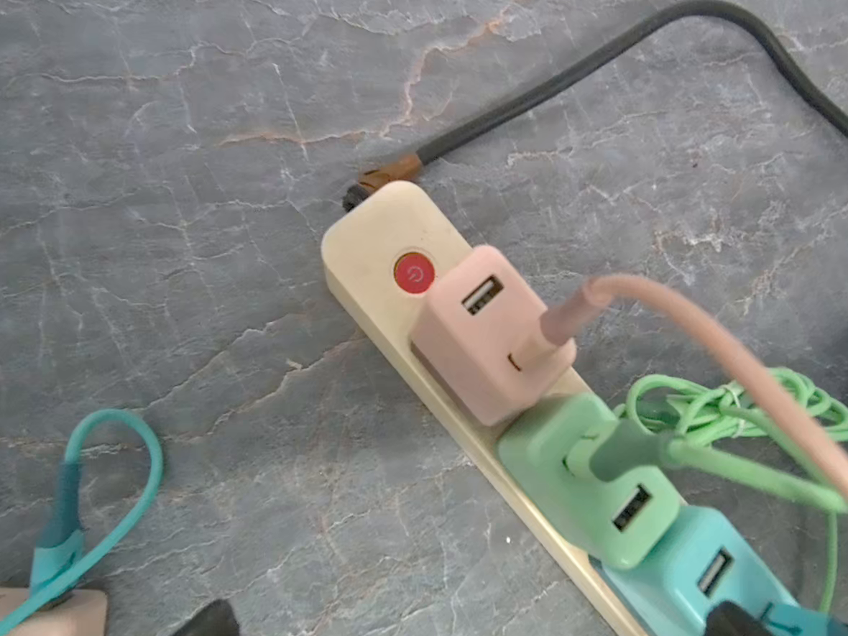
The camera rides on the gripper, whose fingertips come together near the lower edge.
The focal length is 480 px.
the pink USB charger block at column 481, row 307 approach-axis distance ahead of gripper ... 5.6 cm
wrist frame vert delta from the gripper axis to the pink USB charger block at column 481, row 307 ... up by 3.8 cm
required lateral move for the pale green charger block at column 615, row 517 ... right
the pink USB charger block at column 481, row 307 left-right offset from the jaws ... right by 0.2 cm
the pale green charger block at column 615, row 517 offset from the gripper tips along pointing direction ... 2.9 cm
